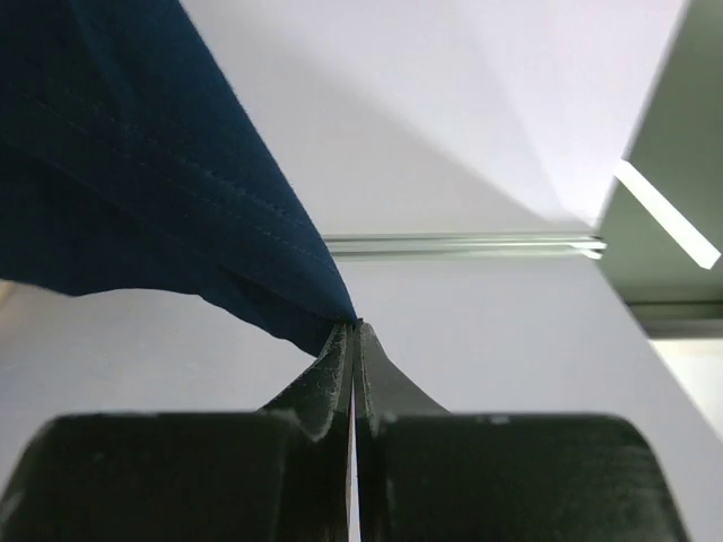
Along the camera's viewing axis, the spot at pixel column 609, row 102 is 0.551 m out.
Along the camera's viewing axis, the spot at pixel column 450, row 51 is 0.509 m out.
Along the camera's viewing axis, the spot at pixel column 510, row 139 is 0.580 m out.
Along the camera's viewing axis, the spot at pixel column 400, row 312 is 0.582 m out.
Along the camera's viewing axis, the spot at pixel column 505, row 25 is 0.492 m out.
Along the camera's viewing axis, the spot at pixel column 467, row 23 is 0.490 m out.
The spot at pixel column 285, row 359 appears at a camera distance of 0.513 m.
